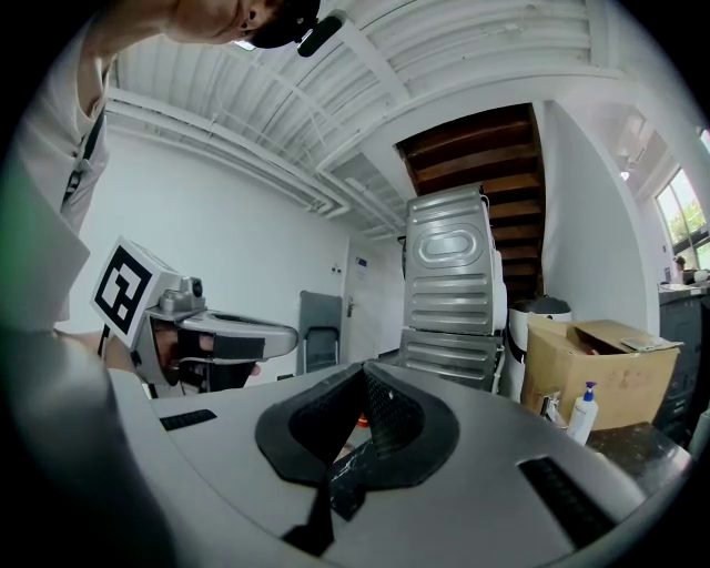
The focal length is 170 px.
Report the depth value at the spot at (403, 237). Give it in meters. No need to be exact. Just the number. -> 2.9
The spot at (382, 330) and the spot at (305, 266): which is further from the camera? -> spot at (382, 330)
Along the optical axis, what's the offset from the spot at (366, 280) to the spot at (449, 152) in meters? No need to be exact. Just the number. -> -1.8
